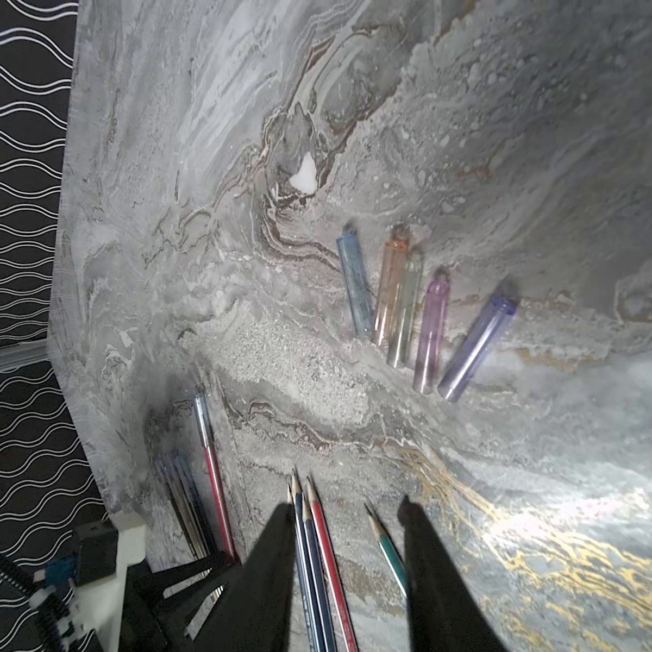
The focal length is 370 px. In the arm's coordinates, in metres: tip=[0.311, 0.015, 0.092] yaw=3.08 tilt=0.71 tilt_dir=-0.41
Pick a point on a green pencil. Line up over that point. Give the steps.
Green pencil: at (376, 524)
Going straight down, the gripper lands at: (479, 406)
Offset right in the image ≈ -0.053 m
Offset up in the image ≈ -0.085 m
Image right, in the arm's axes = (cos(yaw), sin(yaw)) = (cos(3.08), sin(3.08)) = (-0.998, 0.062)
Image up, in the arm's axes = (-sin(yaw), cos(yaw)) = (-0.062, -0.998)
Move = offset right * image right + offset up * image up = -0.053 * (-0.998, 0.062) + (-0.085) * (-0.062, -0.998) = (0.058, 0.082) m
Goal = tip + move = (0.311, 0.015) + (0.058, 0.082) = (0.369, 0.097) m
Distance to move = sqrt(0.058^2 + 0.082^2) = 0.100 m
Lined up before moving (within 0.02 m)? 0.100 >= 0.02, so no
